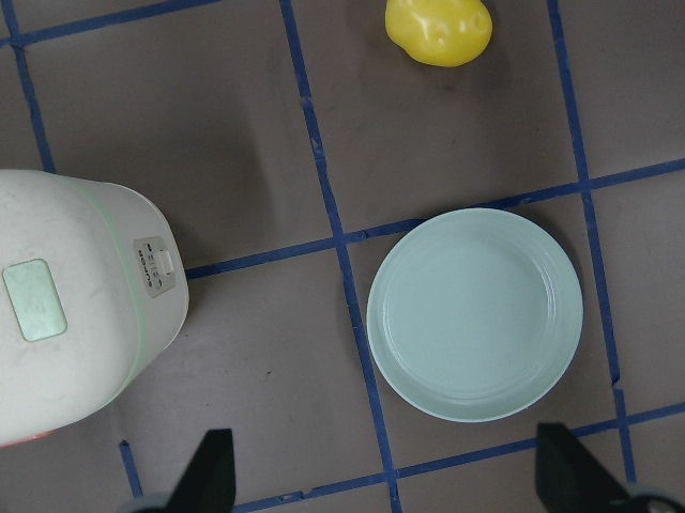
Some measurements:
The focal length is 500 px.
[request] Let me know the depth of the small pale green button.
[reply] around 11.1 inches
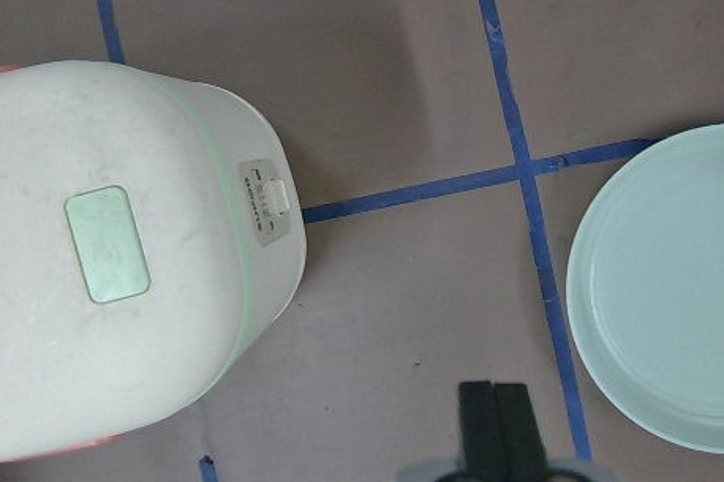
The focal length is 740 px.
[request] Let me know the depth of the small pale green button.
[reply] around 11.6 inches
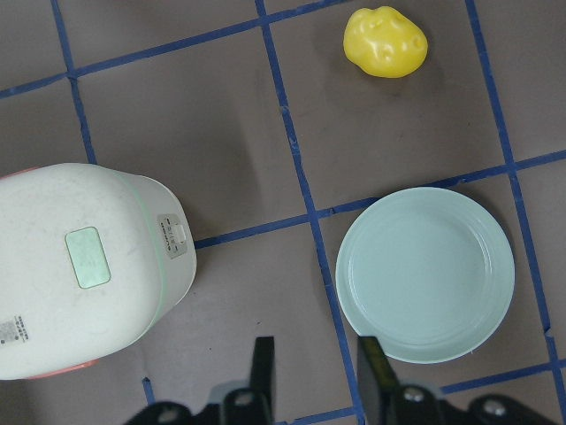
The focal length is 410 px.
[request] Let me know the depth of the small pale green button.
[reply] around 12.5 inches
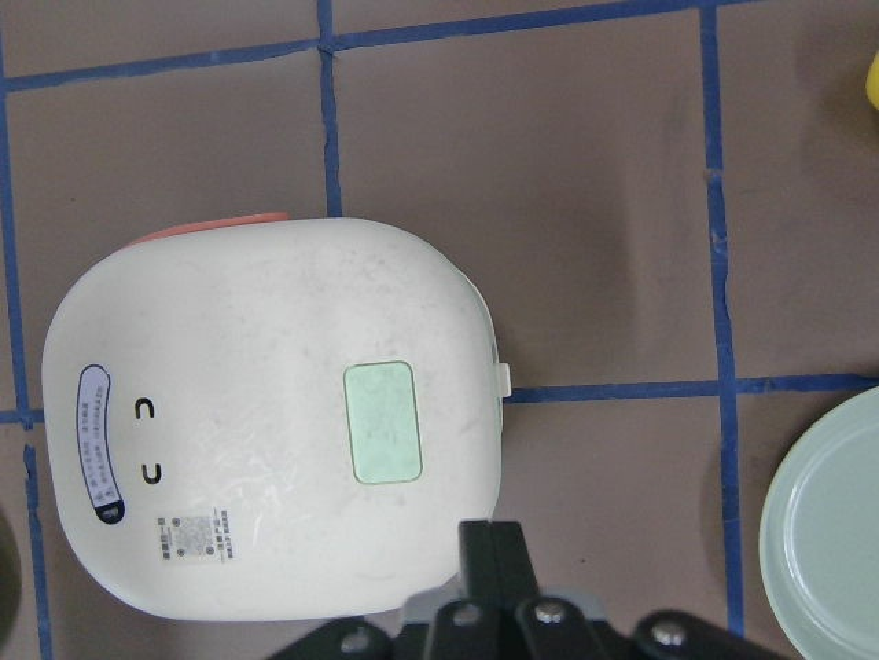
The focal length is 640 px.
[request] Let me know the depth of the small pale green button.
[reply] around 9.4 inches
